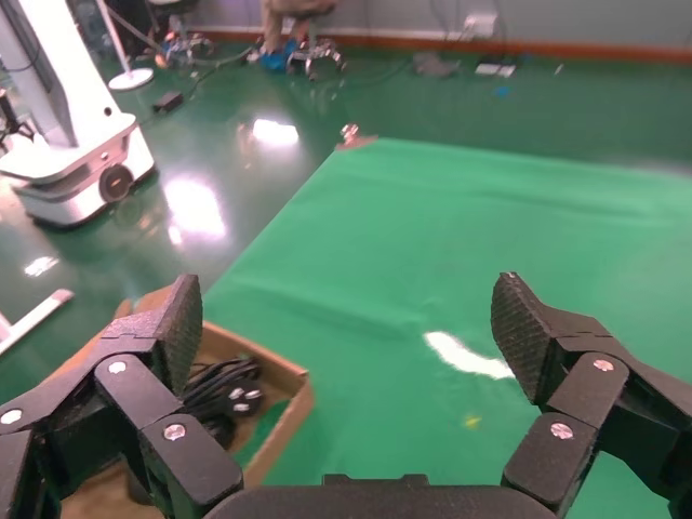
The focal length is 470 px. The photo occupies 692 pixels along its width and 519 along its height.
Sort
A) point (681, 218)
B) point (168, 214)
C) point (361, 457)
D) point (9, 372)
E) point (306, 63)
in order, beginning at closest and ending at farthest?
point (361, 457) → point (681, 218) → point (9, 372) → point (168, 214) → point (306, 63)

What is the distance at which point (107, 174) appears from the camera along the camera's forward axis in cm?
201.4

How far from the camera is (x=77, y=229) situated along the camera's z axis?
6.656ft

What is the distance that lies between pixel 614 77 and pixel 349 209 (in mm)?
2471

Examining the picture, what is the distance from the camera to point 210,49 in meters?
3.599

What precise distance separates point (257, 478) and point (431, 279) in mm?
292

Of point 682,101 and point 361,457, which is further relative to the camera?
point 682,101

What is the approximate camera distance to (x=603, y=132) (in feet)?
7.098

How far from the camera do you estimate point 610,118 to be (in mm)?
2238

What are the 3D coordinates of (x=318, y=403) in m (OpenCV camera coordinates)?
(-0.028, 0.142, 0.460)

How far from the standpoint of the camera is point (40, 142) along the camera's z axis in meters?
1.981

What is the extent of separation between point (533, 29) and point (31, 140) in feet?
8.747

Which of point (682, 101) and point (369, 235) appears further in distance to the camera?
point (682, 101)

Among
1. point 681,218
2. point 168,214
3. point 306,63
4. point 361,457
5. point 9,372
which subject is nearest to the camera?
point 361,457

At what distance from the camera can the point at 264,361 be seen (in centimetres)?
45.6

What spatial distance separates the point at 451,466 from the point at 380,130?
2.157m

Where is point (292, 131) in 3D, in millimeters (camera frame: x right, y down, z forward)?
(-289, -681, 2496)

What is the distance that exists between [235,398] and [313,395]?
0.247 ft

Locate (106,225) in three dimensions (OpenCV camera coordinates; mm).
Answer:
(-1070, -152, 2035)

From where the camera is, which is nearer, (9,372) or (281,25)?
(9,372)

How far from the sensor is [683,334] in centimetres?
47.8

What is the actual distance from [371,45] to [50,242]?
2.387m

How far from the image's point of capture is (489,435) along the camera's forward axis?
1.381 feet
